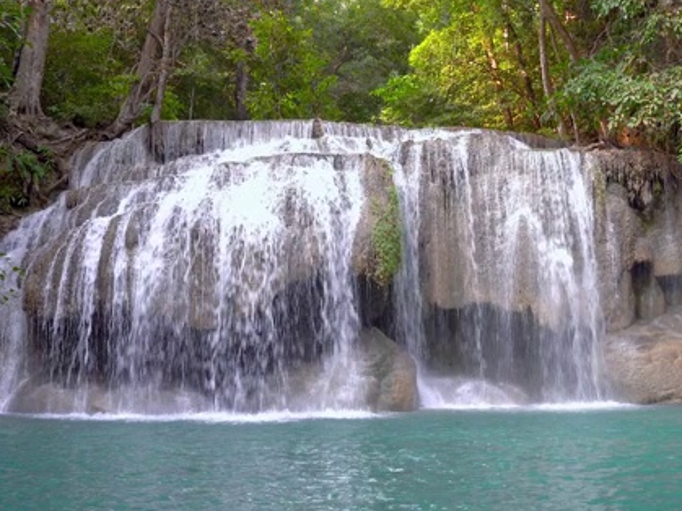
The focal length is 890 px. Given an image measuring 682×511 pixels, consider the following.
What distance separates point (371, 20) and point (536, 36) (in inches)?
419

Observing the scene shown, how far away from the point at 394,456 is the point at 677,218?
979 cm

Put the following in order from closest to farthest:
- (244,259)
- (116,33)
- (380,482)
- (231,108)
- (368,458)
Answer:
(380,482), (368,458), (116,33), (244,259), (231,108)

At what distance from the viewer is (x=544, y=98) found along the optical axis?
21.6 meters

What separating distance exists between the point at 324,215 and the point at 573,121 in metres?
7.54

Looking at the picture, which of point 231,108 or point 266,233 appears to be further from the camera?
point 231,108

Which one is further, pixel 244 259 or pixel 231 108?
pixel 231 108

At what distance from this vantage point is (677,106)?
15.4 meters

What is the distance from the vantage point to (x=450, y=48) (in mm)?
24376

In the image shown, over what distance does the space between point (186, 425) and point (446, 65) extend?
16431mm

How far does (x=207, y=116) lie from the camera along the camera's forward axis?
3066cm

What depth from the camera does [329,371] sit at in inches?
522

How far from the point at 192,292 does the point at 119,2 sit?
4.32m

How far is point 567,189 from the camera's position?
15.5 metres

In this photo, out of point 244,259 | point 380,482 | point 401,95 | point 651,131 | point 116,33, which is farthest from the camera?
point 401,95

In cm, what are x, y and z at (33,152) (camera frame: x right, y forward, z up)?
(-682, 1955, 229)

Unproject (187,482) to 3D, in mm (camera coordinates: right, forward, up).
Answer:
(-1169, 6799, -1734)

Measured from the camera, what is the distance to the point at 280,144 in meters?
18.4

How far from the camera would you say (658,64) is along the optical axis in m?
17.4

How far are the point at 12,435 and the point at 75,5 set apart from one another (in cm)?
486

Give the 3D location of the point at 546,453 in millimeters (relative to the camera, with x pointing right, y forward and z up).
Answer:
(1860, 8162, -1794)

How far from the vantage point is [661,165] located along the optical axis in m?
16.1
